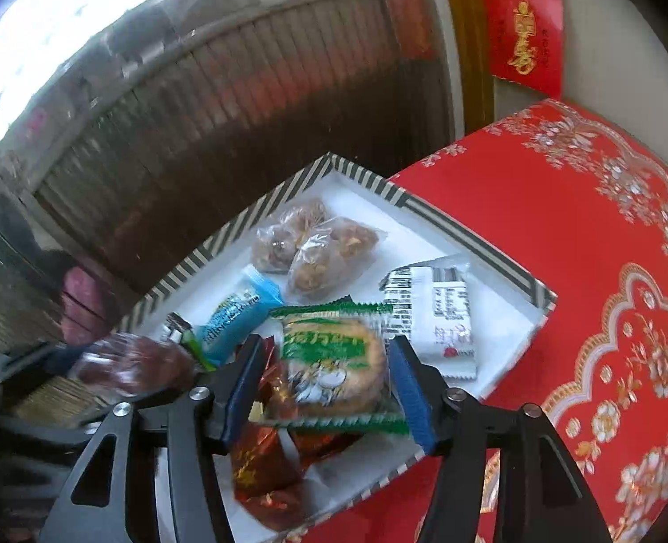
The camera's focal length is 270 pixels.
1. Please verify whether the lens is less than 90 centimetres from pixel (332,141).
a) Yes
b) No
a) Yes
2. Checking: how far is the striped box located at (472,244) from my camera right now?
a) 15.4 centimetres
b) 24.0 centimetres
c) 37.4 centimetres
a) 15.4 centimetres
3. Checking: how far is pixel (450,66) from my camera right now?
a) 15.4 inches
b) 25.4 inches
a) 15.4 inches
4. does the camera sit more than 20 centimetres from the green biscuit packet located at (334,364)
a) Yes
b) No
b) No
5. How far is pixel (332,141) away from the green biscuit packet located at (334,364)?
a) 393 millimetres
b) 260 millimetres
a) 393 millimetres
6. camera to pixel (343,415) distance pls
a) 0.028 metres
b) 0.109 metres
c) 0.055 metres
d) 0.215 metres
b) 0.109 metres
